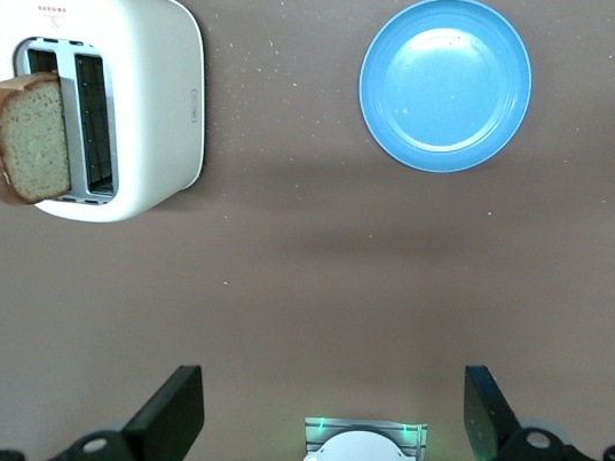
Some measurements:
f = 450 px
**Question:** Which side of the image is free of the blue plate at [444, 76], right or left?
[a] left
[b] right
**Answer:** a

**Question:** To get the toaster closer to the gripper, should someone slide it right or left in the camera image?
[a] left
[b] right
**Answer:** b

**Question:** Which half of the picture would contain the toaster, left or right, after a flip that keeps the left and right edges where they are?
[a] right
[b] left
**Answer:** b

